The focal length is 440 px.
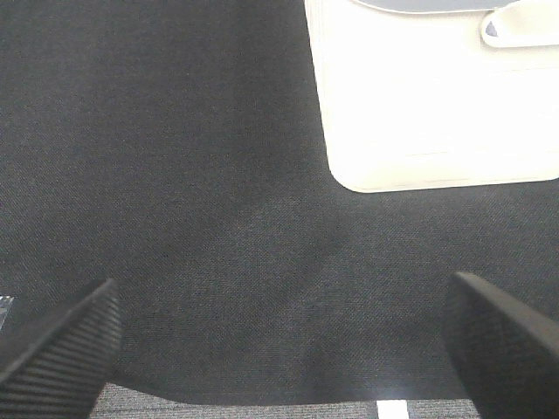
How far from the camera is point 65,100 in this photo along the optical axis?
1.509 feet

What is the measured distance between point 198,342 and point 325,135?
0.20 m

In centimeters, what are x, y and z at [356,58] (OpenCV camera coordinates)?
(4.3, -7.6, 24.5)

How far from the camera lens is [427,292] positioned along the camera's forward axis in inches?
12.97

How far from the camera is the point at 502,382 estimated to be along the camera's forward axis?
88 millimetres

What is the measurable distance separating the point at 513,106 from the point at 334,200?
0.16 meters

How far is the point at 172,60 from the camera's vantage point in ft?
1.62

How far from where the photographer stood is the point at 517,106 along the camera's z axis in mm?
276

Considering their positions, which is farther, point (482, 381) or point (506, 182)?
point (506, 182)

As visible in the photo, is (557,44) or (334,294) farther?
(334,294)

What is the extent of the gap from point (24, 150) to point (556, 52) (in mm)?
437

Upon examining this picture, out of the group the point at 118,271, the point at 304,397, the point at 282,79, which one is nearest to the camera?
the point at 304,397

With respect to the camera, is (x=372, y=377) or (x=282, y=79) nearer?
(x=372, y=377)

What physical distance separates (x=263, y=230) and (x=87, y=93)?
9.97 inches

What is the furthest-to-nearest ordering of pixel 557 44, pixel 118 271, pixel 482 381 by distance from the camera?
1. pixel 118 271
2. pixel 557 44
3. pixel 482 381

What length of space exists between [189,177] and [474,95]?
0.25m

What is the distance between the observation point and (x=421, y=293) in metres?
0.33

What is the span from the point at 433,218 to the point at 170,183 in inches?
9.10

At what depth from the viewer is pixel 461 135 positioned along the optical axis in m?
0.30

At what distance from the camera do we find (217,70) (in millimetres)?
483

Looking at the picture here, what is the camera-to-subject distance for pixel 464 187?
1.226 ft

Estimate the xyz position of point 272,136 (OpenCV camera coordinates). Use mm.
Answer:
(-7, -57, 426)

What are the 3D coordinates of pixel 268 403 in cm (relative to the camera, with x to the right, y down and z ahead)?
(-0.7, 14.0, 29.5)
